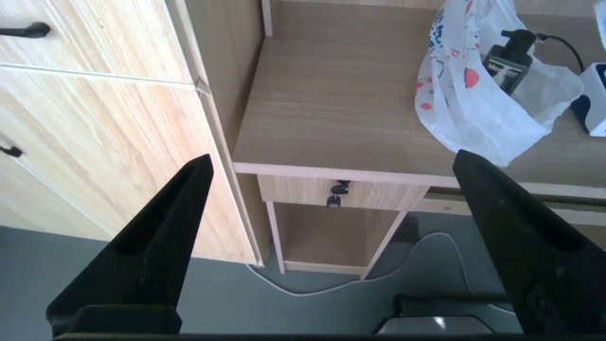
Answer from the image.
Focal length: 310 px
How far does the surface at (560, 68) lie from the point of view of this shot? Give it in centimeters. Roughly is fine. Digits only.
51
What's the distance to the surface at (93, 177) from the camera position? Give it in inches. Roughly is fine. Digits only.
26
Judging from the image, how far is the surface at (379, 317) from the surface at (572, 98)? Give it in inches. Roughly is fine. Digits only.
32
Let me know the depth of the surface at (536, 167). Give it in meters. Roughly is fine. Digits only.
0.48
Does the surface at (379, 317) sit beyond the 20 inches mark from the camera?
yes
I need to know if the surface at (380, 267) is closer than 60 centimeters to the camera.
no
